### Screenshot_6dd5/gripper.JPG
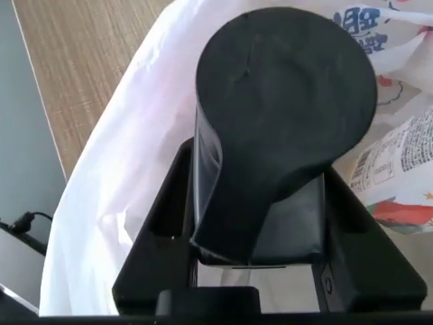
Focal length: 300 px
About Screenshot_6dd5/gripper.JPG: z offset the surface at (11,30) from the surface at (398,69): 861 mm
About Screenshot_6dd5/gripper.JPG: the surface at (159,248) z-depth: 78 mm
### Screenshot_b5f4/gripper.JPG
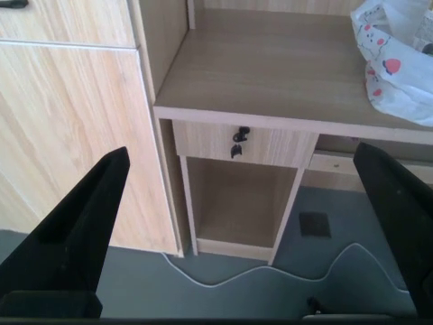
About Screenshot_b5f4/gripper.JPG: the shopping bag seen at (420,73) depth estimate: 505 mm
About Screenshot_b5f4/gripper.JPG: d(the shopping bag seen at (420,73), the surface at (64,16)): 586 mm
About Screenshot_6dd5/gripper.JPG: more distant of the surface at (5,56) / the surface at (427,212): The surface at (5,56)
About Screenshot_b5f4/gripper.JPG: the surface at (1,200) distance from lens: 891 mm
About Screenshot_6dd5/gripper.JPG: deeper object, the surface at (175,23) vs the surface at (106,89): The surface at (106,89)
